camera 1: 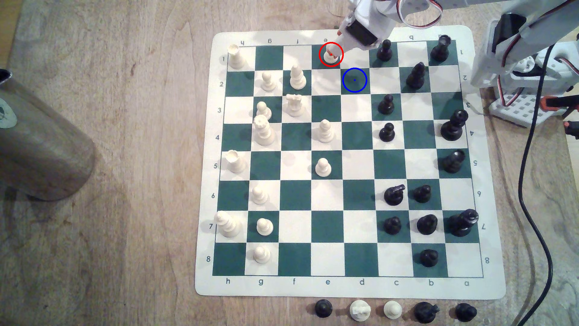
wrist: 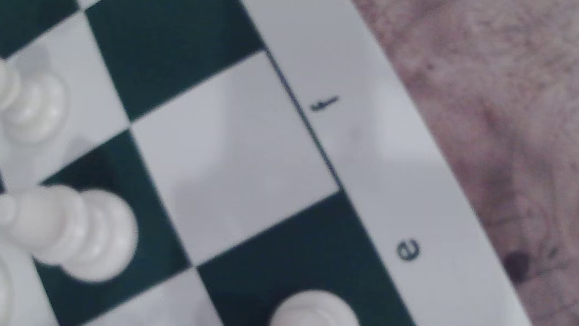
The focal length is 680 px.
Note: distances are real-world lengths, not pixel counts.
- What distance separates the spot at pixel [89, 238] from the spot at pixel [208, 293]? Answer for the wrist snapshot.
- 2.9 cm.
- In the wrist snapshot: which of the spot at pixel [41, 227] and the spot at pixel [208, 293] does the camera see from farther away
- The spot at pixel [208, 293].
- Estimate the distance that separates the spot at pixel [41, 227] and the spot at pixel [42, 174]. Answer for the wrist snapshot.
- 4.3 cm.
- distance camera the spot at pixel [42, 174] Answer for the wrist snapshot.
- 15.7 cm.
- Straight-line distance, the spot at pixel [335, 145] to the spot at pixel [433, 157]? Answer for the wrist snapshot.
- 2.2 cm.
